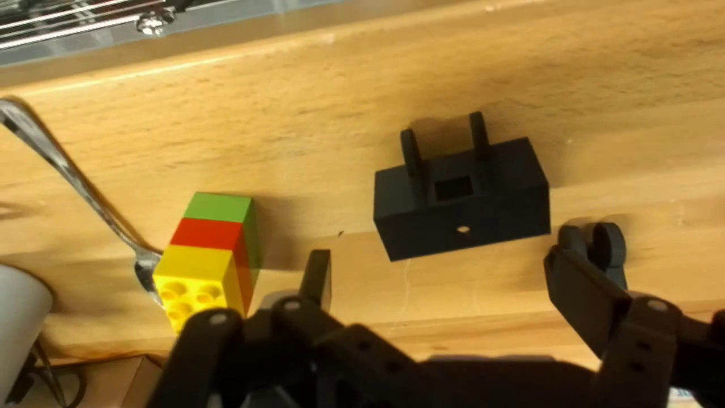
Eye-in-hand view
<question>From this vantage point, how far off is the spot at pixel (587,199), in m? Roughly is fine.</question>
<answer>0.22 m</answer>
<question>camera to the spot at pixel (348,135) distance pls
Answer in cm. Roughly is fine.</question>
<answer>20 cm</answer>
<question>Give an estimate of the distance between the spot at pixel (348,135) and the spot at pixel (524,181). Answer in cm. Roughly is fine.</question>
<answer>8 cm</answer>
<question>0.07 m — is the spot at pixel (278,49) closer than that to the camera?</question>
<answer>no</answer>
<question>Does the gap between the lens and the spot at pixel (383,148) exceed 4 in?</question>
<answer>yes</answer>
